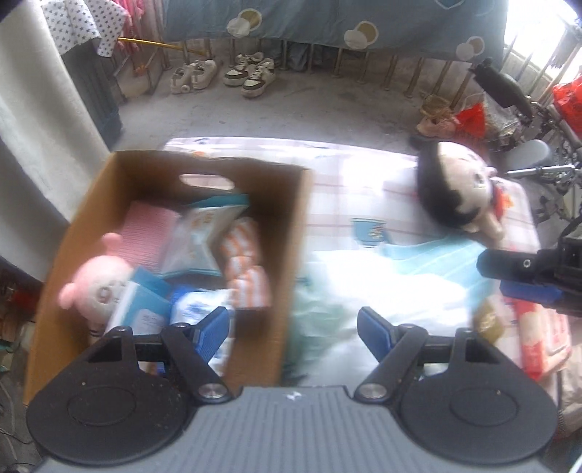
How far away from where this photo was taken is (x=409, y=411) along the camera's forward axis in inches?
1.94

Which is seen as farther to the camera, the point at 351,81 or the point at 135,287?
the point at 351,81

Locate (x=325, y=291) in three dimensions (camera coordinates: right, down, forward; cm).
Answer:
(2.6, 3.5, 21.5)

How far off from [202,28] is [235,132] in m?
0.741

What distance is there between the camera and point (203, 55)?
50.21 inches

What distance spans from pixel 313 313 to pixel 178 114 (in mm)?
1271

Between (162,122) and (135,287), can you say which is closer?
(135,287)

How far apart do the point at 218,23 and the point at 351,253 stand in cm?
147.0

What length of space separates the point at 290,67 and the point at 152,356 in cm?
163.1

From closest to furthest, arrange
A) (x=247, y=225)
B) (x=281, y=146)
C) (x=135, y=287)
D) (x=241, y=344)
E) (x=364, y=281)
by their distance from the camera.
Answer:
(x=364, y=281)
(x=135, y=287)
(x=241, y=344)
(x=247, y=225)
(x=281, y=146)

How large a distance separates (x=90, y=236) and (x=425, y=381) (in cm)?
39.6

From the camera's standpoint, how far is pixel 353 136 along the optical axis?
1.107 meters

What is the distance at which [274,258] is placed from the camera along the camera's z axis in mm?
350

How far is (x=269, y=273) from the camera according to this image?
34.1 centimetres

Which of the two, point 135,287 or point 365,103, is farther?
point 365,103

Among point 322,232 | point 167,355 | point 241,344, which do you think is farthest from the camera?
point 322,232

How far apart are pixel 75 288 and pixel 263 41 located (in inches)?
59.38

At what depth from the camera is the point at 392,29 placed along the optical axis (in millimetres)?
938

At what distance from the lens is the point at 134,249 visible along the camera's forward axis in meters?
0.333

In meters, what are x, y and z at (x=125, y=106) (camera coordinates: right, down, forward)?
(-0.936, -0.789, 1.158)

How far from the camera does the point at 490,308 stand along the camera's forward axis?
0.325m

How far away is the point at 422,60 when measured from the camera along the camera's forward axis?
43.14 inches

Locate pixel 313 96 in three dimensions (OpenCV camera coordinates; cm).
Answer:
(10.2, -76.2, 121.5)
